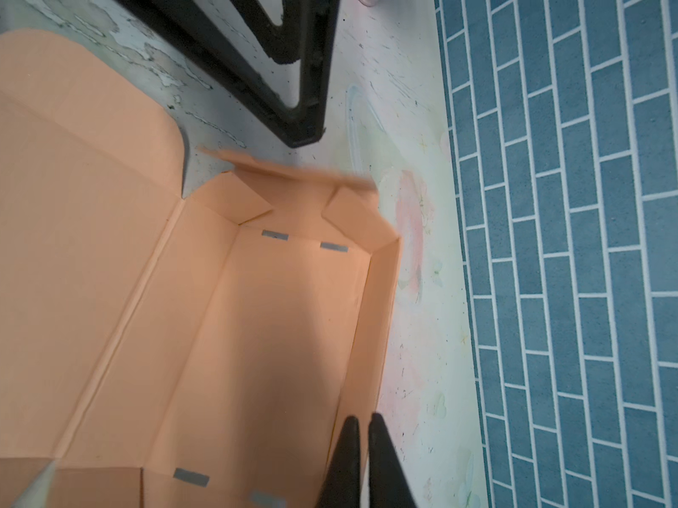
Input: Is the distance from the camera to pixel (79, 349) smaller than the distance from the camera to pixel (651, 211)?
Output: Yes.
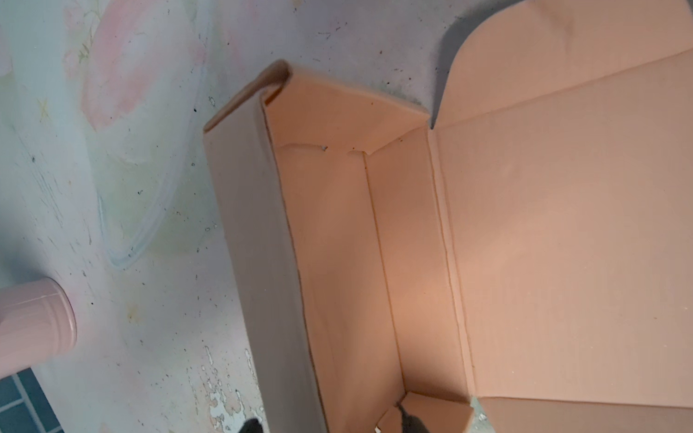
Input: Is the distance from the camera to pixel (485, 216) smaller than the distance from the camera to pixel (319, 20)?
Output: Yes.
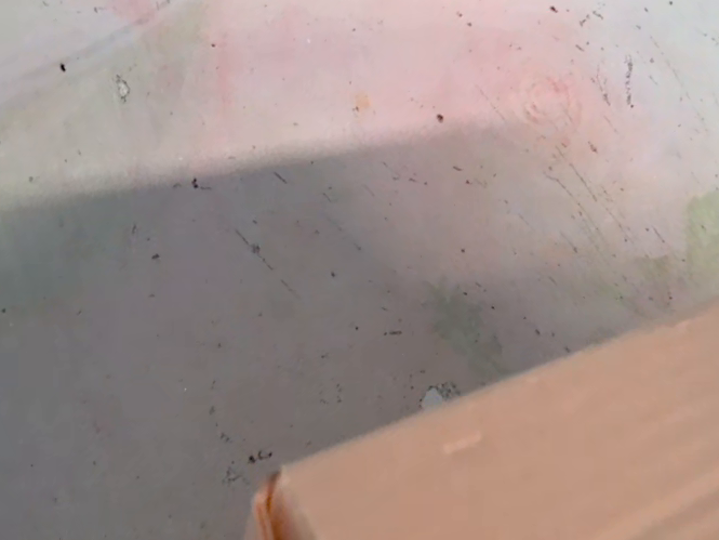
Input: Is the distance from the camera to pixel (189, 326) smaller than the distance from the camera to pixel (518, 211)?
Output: Yes.
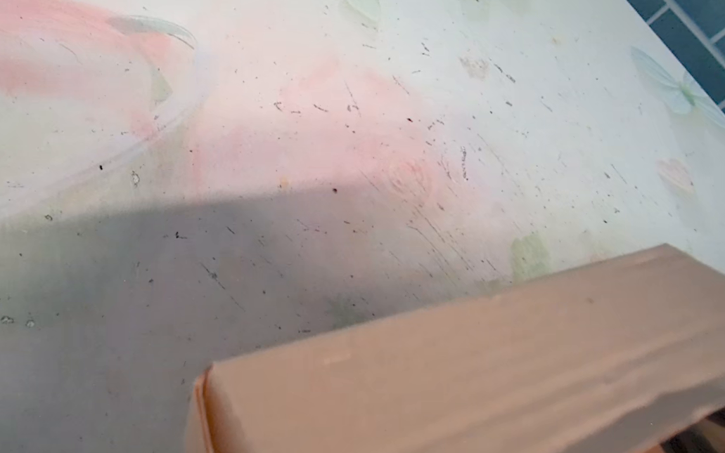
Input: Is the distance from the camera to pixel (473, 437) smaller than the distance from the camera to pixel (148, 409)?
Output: Yes.
